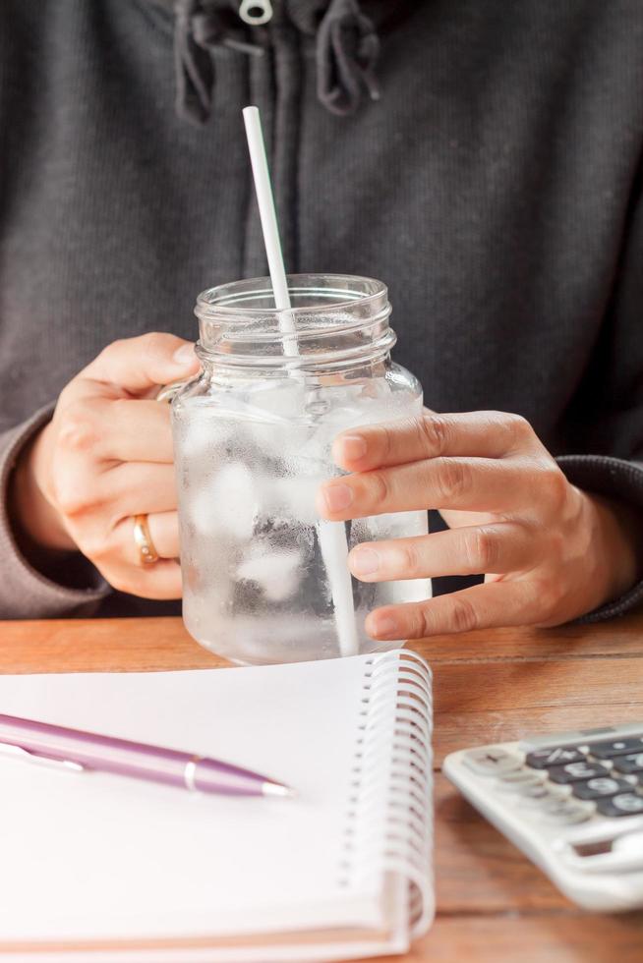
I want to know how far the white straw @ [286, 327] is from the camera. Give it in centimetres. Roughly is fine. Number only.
50
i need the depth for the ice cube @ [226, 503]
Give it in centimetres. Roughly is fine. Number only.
51
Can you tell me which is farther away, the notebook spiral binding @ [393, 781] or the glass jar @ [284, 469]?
glass jar
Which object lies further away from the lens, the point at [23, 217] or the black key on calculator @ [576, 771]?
point at [23, 217]
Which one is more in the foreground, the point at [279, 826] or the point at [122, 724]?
point at [279, 826]
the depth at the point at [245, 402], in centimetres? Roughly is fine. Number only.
51
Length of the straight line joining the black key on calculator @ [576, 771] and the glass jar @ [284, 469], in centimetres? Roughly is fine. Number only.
14
